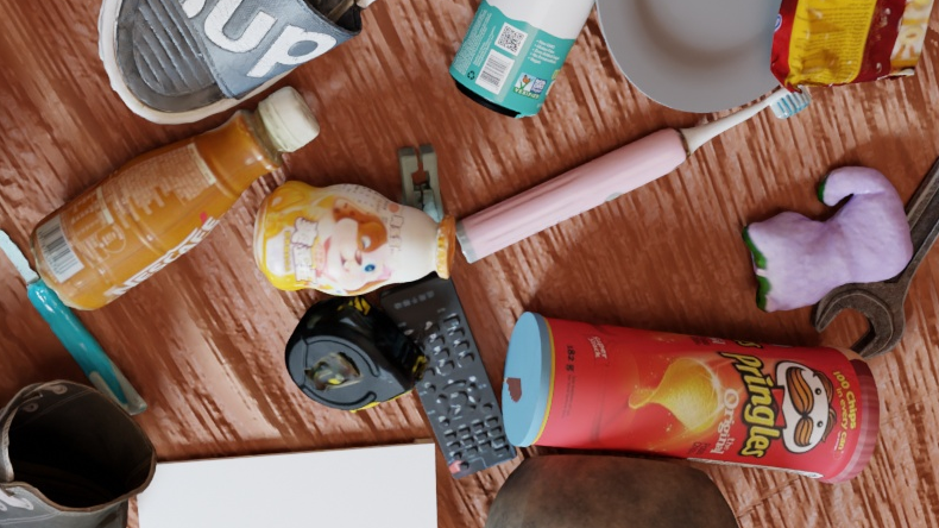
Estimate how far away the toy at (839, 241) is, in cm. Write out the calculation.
Edge pixels: (752, 260), (905, 209)
Actual span across the view ≈ 9.9 cm
Apparent span = √((905 - 752)² + (260 - 209)²) = 161 px
Focal length ≈ 1090 px
Distance = focal length · actual span / apparent span = 1090 · 9.9 / 161 = 67.0 cm
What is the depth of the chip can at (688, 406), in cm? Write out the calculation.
Edge pixels: (503, 378), (879, 421)
Actual span across the view ≈ 23.5 cm
Apparent span = √((879 - 503)² + (421 - 378)²) = 378 px
Distance = focal length · actual span / apparent span = 1090 · 23.5 / 378 = 67.8 cm
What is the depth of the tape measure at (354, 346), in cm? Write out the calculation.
Edge pixels: (284, 357), (424, 357)
Actual span across the view ≈ 8.3 cm
Apparent span = 424 - 284 = 140 px
Distance = focal length · actual span / apparent span = 1090 · 8.3 / 140 = 64.6 cm
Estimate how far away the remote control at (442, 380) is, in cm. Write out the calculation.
Edge pixels: (411, 283), (484, 469)
Actual span across the view ≈ 12.6 cm
Apparent span = √((484 - 411)² + (469 - 283)²) = 200 px
Distance = focal length · actual span / apparent span = 1090 · 12.6 / 200 = 68.7 cm
